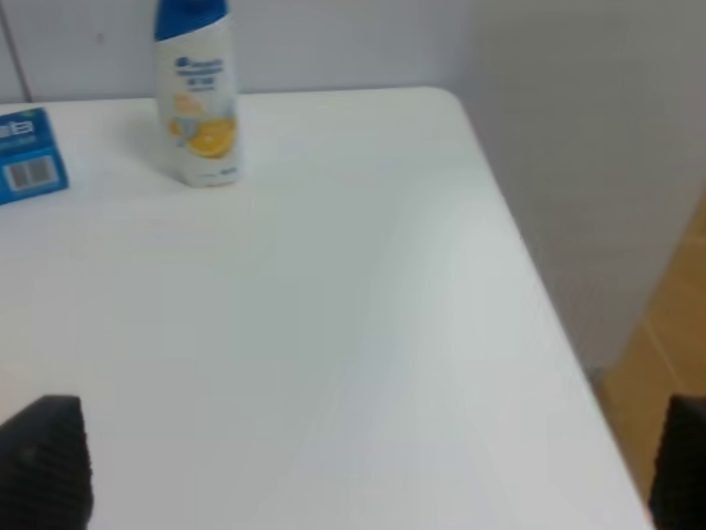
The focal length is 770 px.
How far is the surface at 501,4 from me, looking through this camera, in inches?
29
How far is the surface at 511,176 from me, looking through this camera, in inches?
37
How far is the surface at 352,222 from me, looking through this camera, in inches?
24
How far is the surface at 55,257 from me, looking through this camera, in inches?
23
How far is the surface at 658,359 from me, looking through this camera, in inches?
59
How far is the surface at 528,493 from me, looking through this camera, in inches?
18
